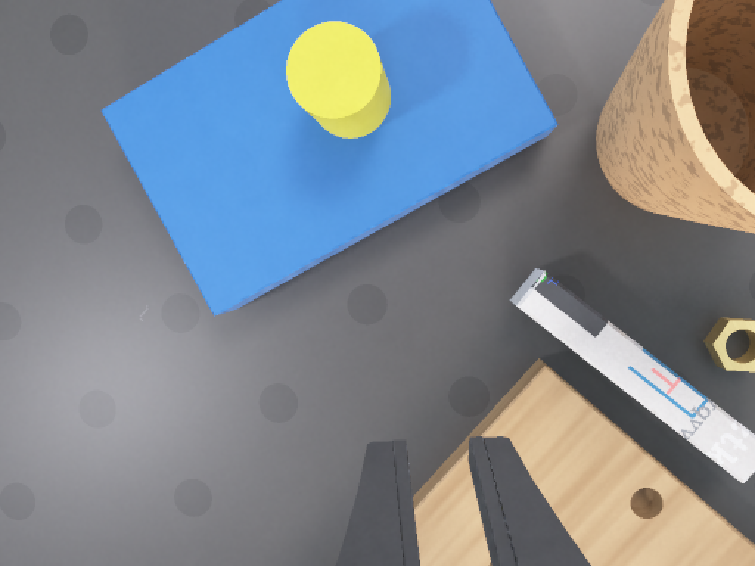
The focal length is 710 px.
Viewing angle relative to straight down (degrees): 6
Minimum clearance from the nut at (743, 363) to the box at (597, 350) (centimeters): 0.9
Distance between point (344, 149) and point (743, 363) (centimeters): 11.4
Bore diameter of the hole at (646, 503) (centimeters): 0.8
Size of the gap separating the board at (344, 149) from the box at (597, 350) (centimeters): 2.9
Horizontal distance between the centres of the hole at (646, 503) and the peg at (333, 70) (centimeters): 12.5
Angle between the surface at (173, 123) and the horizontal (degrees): 0
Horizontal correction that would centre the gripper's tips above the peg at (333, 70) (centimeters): 7.3
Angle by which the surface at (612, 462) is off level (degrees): 0
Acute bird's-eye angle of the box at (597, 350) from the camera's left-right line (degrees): 38
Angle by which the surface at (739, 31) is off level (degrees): 84
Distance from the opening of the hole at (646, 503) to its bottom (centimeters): 0.8
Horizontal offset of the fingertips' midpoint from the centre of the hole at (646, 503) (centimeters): 6.0
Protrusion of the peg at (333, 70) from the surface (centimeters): 2.8
